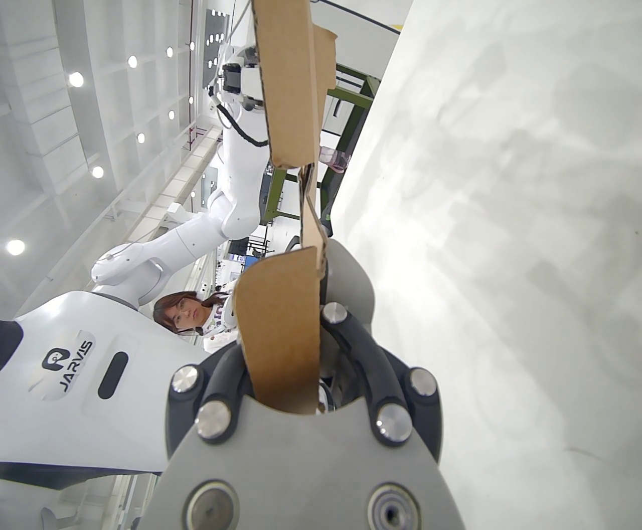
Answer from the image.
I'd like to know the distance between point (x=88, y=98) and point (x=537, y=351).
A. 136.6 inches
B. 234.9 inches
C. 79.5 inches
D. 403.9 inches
B. 234.9 inches
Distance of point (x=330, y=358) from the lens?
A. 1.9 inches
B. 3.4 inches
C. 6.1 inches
B. 3.4 inches
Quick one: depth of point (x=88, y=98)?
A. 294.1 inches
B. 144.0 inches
B. 144.0 inches
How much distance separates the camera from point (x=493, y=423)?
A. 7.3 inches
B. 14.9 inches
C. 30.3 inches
A. 7.3 inches
